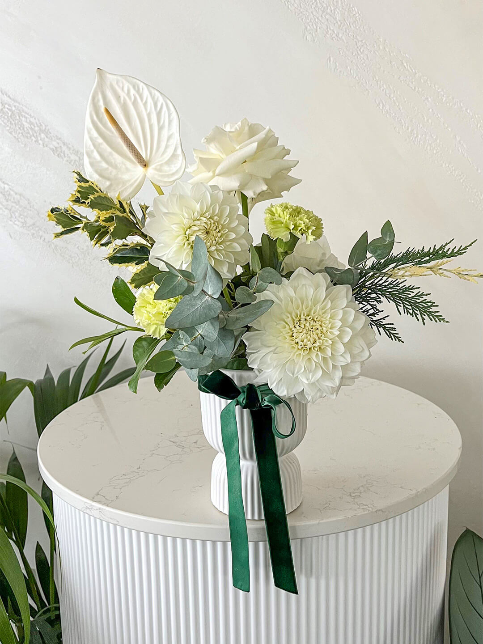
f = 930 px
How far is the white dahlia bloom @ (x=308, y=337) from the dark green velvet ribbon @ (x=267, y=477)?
6.4 inches
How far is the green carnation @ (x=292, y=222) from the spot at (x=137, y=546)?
13.8 inches
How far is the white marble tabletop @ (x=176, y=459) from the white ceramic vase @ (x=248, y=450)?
7.2 inches
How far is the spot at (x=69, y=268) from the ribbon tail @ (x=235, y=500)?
23.5 inches
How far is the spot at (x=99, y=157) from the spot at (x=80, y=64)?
19.4 inches
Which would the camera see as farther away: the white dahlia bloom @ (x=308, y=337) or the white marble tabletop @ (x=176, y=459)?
the white marble tabletop
